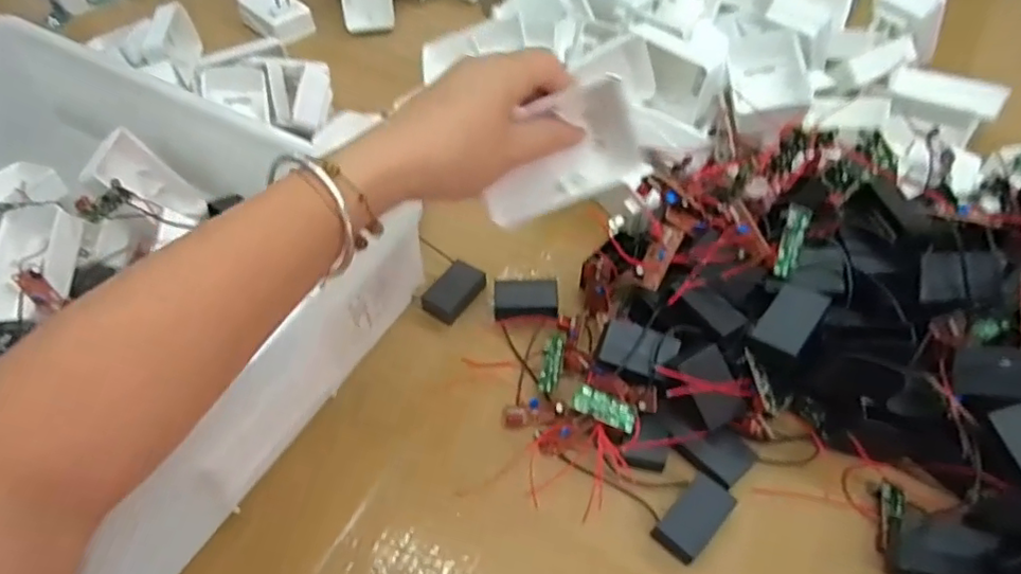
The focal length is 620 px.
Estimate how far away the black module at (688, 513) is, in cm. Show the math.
Opposite edges: (721, 484), (667, 551)
Physical span ≈ 5.1 cm
Span in pixels = √((721 − 667)² + (551 − 484)²) = 86 px
Depth = focal length × physical span ÷ span in pixels = 620 × 5.1 ÷ 86 = 36.8 cm
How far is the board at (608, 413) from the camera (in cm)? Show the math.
Opposite edges: (573, 394), (636, 423)
Physical span ≈ 4.4 cm
Span in pixels = √((636 − 573)² + (423 − 394)²) = 69 px
Depth = focal length × physical span ÷ span in pixels = 620 × 4.4 ÷ 69 = 39.5 cm
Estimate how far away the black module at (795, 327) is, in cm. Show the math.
Opposite edges: (808, 288), (765, 353)
Physical span ≈ 4.8 cm
Span in pixels = √((808 − 765)² + (353 − 288)²) = 78 px
Depth = focal length × physical span ÷ span in pixels = 620 × 4.8 ÷ 78 = 38.2 cm
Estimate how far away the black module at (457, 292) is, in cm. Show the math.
Opposite edges: (476, 267), (430, 316)
Physical span ≈ 5.1 cm
Span in pixels = √((476 − 430)² + (316 − 267)²) = 67 px
Depth = focal length × physical span ÷ span in pixels = 620 × 5.1 ÷ 67 = 47.2 cm
